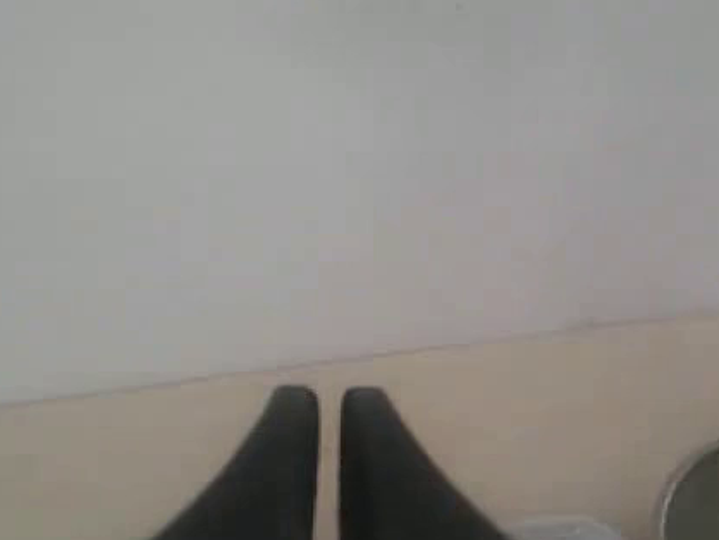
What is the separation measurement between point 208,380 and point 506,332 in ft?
0.78

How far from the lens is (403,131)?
566 millimetres

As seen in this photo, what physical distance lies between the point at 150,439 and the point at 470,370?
24.2 cm

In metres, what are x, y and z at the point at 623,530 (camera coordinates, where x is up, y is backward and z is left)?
(-0.155, -0.514, -0.157)

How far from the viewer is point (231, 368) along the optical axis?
636mm

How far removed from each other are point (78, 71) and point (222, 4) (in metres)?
0.10

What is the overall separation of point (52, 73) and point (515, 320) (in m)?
0.39

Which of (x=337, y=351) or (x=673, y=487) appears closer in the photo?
(x=673, y=487)

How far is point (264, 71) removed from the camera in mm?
525

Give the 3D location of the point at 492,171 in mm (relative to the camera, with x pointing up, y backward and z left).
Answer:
(70, -598, -94)

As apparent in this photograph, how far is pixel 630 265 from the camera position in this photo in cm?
67.8

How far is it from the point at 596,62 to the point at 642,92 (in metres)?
0.05

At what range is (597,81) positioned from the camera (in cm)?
58.1

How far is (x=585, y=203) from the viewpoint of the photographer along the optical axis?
0.63 meters

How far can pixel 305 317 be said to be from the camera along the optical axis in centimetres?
62.7

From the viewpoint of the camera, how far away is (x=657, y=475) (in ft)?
1.80

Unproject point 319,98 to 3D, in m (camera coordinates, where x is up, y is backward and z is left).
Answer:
(0.110, -0.542, 0.026)

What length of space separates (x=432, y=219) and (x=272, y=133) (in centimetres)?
13.5

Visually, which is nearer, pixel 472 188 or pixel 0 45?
pixel 0 45

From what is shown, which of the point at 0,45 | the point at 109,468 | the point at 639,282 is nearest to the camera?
the point at 0,45

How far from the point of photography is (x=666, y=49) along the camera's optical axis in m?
0.58

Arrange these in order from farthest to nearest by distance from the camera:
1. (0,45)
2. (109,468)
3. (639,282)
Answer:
(639,282)
(109,468)
(0,45)

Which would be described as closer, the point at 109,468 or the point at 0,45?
the point at 0,45
